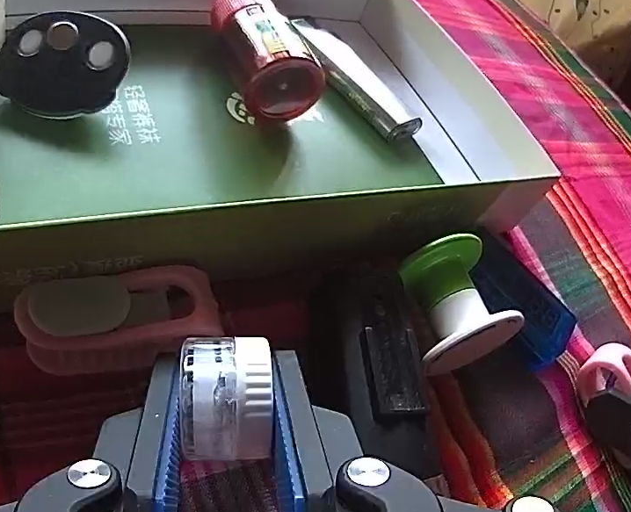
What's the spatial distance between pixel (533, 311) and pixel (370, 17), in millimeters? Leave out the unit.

178

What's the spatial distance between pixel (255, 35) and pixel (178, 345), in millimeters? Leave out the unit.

118

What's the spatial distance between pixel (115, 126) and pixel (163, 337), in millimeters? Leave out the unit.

88

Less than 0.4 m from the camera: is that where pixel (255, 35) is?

Yes

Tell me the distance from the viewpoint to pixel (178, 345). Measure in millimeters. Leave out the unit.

122

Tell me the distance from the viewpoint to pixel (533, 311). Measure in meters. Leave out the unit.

0.181

